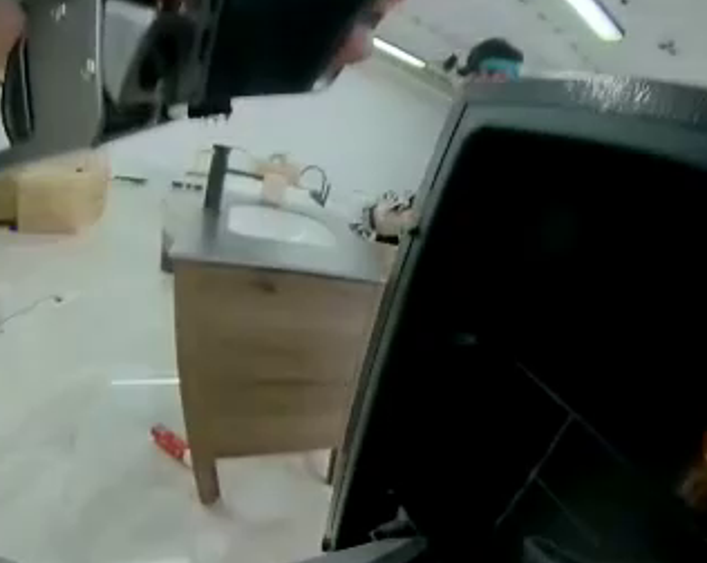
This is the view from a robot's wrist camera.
Input: The spot at pixel column 215, row 244 vs the spot at pixel column 285, row 204: is the first one farther from the camera? Return a boolean.
Output: false
Input: Estimate how far from the lens the spot at pixel column 305, row 148 is. Roughly is fine. Reply in plain English.
Output: The spot at pixel column 305, row 148 appears at a camera distance of 5.9 m.
Input: How far into the scene is the spot at pixel column 325, row 468, counting from the camera? Roughly is fine. Reply in plain English.
Output: The camera sees the spot at pixel column 325, row 468 at a depth of 1.1 m.
Input: Is the spot at pixel column 193, row 141 less than 4 m from the camera? Return a boolean.
Output: false
